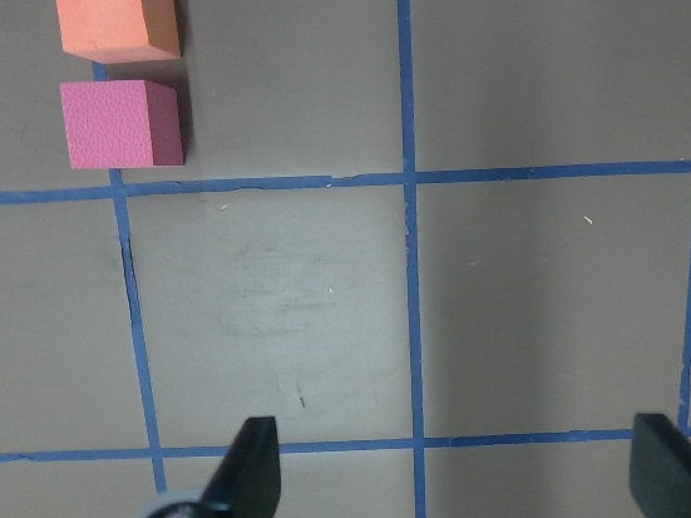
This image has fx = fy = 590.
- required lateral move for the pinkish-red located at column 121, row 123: left
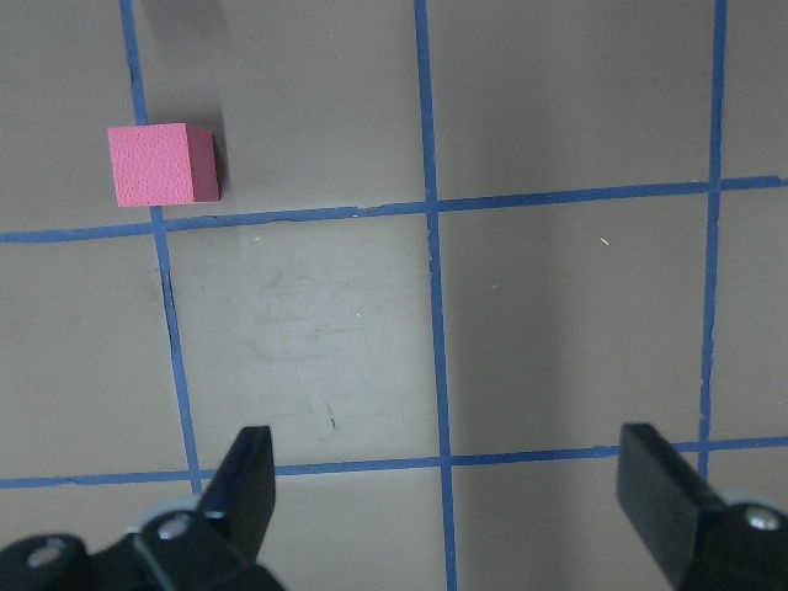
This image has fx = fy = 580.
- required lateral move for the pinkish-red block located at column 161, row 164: left
